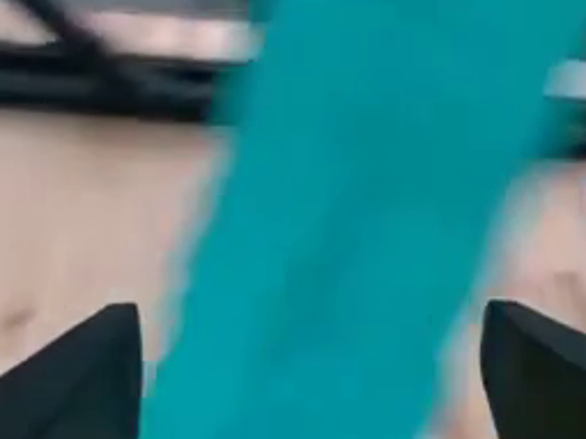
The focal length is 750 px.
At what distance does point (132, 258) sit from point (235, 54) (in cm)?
28.0

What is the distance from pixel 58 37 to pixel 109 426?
0.492 meters

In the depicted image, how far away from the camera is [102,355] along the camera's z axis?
0.083 metres

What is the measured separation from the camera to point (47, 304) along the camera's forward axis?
0.411 meters

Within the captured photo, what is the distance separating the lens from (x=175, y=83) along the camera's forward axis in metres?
0.579

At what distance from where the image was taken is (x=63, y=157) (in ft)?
1.698

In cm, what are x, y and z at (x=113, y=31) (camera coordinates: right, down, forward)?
(-16.4, -17.1, 66.7)

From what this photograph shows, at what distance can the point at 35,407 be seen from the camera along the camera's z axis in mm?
70

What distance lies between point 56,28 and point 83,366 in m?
0.489

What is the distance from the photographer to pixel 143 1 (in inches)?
98.84

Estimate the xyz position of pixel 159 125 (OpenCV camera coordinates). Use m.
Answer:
(-0.103, -0.072, 0.566)

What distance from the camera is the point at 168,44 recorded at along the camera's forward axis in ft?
2.168

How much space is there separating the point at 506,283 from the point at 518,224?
0.070 m

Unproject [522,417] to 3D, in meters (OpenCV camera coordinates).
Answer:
(0.029, 0.025, 0.095)

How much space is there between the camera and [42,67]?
0.574m

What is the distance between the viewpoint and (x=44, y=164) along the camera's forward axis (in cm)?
50.7
